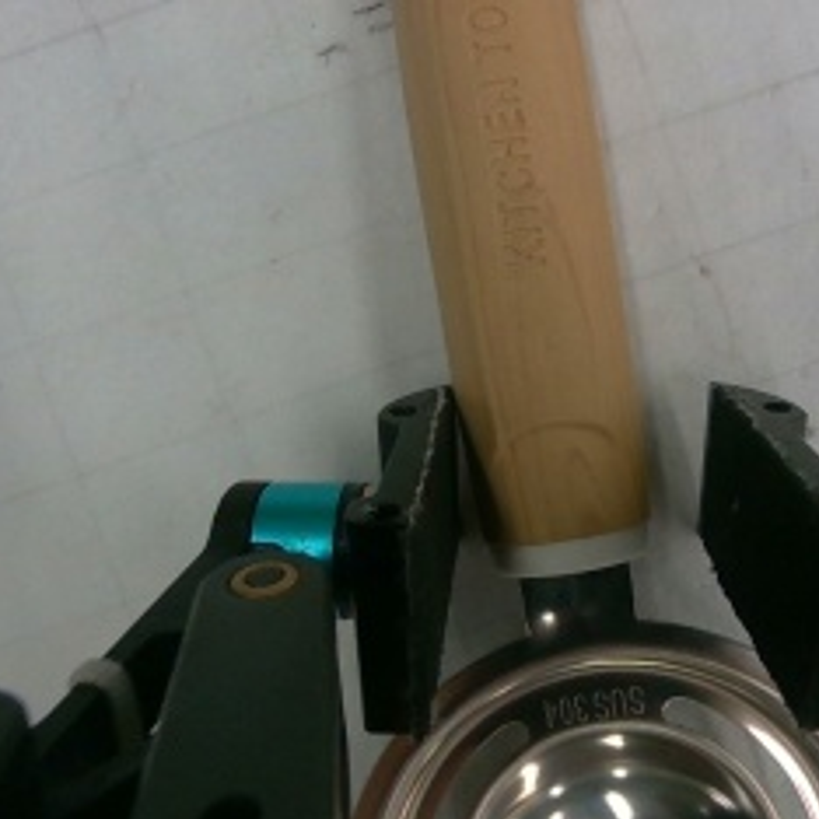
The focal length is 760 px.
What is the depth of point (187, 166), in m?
0.106
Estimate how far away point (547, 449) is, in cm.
8.2
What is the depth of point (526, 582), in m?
0.087
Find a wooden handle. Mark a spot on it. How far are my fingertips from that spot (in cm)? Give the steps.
Where the fingertips would meet: at (563, 463), depth ≈ 11.2 cm
Wooden handle: at (505, 145), depth ≈ 8.0 cm
Forward = object depth - fingertip depth = 8.0 - 11.2 = -3.2 cm
Right of the fingertips ≈ -0.9 cm
Down from the fingertips ≈ -3.5 cm
Distance = √(forward² + right² + down²) = √((-3.2)² + (-0.9)² + (-3.5)²) = 4.8 cm
